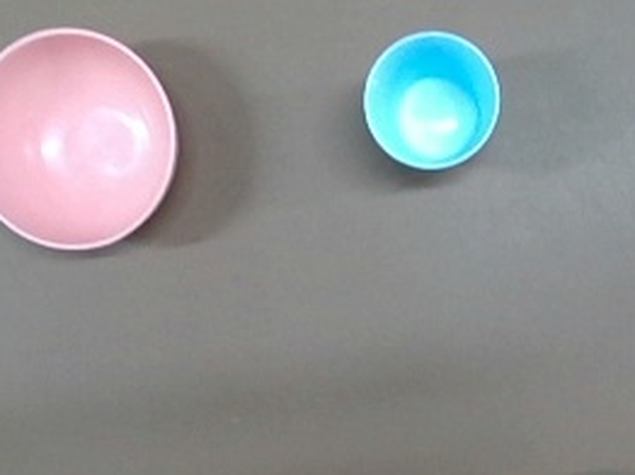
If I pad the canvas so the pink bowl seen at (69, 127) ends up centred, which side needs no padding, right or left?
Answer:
right
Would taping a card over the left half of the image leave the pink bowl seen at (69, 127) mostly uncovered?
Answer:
no
